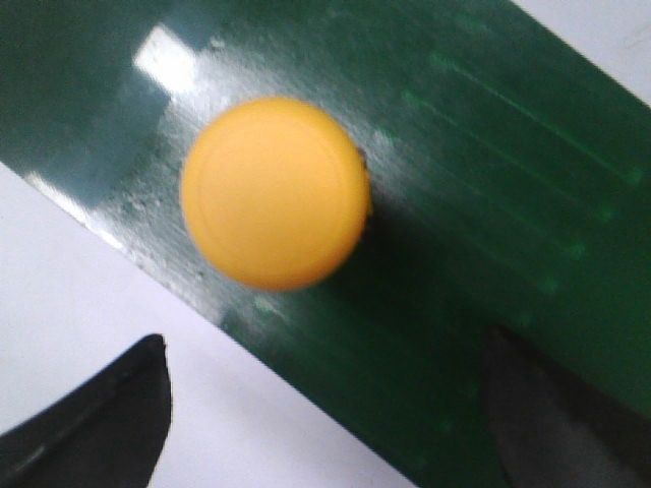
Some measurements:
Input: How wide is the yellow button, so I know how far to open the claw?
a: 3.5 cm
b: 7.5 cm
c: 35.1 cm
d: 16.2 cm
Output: a
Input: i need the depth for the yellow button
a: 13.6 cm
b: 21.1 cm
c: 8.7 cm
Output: c
